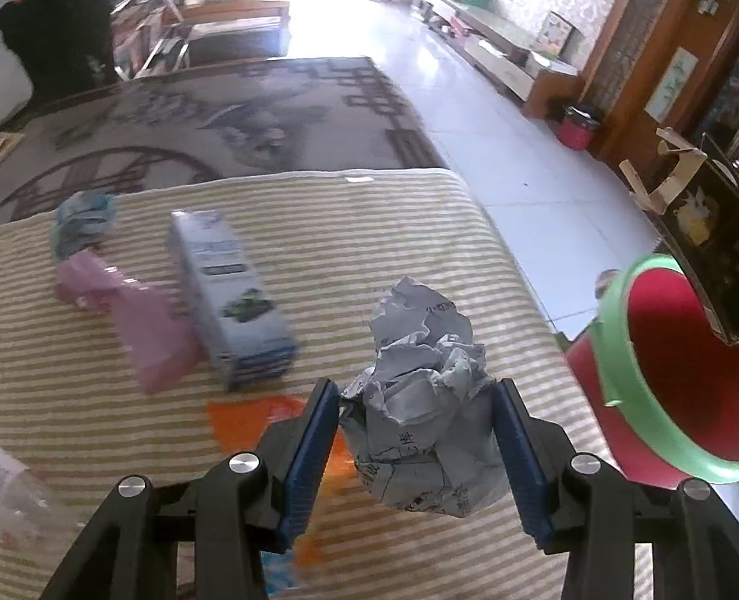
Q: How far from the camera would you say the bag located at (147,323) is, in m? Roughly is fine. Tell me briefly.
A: The camera is 0.25 meters from the bag located at (147,323).
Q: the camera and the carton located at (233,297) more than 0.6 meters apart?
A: no
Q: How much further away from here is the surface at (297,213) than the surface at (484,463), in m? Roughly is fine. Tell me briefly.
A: by 0.25 meters
